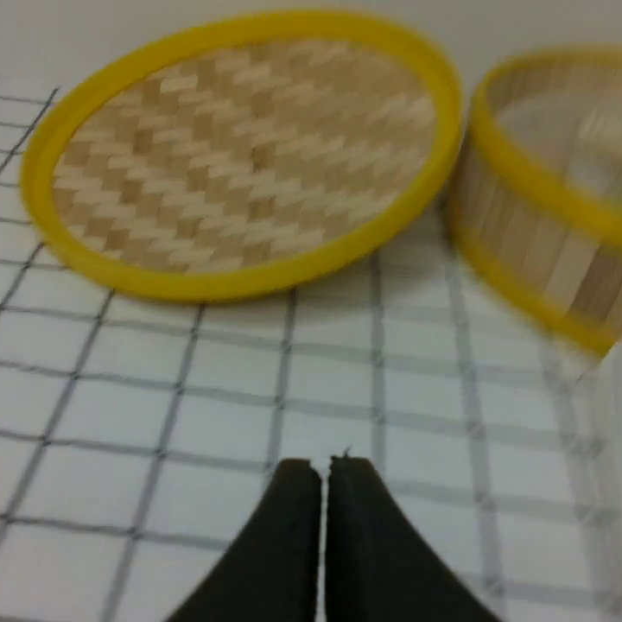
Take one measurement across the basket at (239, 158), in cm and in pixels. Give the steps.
Physical size ≈ 25.2 cm
Opposite edges: (29, 212), (461, 101)
Size in the image = √((461 - 29)² + (212 - 101)²) = 446 px
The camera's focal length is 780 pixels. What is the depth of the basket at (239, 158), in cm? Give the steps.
Distance = focal length × physical size / size in the image = 780 × 25.2 / 446 = 44.1 cm
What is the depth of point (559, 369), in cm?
41.7
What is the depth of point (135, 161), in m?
0.48
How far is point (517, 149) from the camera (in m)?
0.43
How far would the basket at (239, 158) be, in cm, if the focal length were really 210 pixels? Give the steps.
Distance = focal length × physical size / size in the image = 210 × 25.2 / 446 = 11.9 cm
